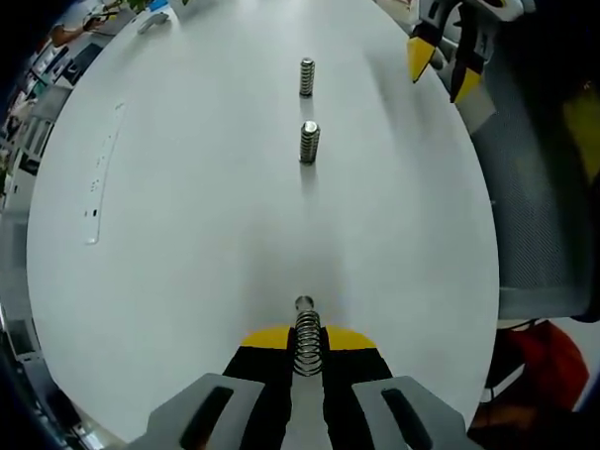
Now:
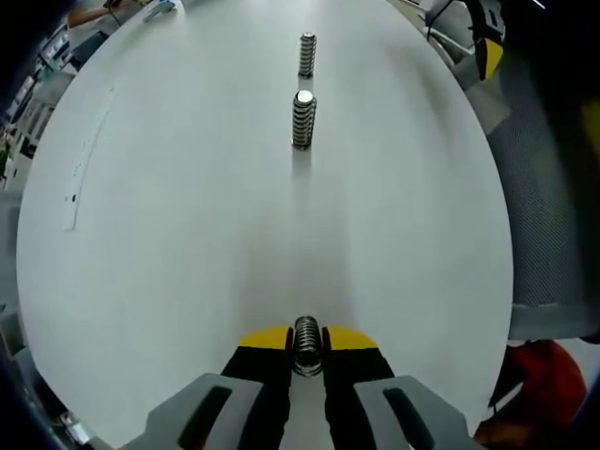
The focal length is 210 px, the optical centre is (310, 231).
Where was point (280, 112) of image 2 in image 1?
[287, 131]
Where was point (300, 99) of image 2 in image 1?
[307, 129]
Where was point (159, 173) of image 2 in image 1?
[184, 188]
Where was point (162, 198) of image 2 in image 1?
[190, 210]
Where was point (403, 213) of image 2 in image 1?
[393, 213]
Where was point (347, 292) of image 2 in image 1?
[350, 278]
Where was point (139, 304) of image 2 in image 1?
[173, 303]
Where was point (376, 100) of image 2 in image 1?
[368, 114]
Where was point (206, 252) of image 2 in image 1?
[234, 253]
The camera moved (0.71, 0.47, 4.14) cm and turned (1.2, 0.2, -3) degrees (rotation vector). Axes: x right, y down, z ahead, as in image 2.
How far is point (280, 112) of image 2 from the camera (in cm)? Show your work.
In image 1: (287, 131)
Lens distortion: too large to triangulate
Estimated depth ≈ 17.4 cm
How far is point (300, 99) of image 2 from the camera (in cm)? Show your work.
In image 1: (307, 129)
Lens distortion: too large to triangulate
Estimated depth ≈ 11.2 cm
